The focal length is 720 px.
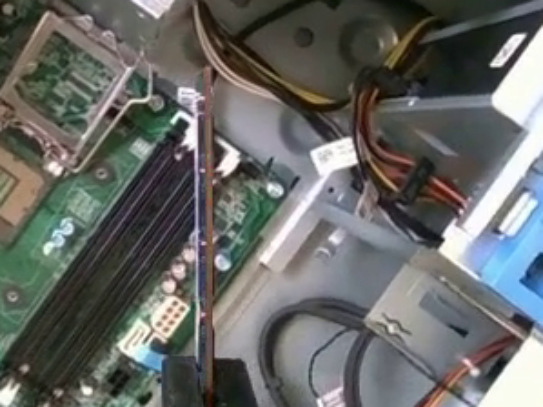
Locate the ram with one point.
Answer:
(204, 233)

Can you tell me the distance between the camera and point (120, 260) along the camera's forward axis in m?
0.342

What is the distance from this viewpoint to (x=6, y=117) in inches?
12.85

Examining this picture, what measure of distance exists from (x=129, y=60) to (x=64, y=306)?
122mm

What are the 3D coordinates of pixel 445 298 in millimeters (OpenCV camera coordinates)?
(75, 41, 333)

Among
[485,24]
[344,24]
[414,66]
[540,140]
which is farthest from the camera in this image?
[344,24]

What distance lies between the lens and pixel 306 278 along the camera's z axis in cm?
38.0

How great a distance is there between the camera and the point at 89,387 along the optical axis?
0.342m

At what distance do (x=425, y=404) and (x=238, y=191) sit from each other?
4.95 inches

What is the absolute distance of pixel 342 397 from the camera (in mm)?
383

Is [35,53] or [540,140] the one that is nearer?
[540,140]

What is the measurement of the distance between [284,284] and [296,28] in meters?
0.130

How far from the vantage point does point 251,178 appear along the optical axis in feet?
1.163

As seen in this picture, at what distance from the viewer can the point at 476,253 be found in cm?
22.3

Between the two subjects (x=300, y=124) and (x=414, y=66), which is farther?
(x=300, y=124)

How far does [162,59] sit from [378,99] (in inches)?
4.21

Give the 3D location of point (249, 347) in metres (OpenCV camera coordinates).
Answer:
(-0.012, 0.074, 0.379)

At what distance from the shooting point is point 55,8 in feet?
1.088
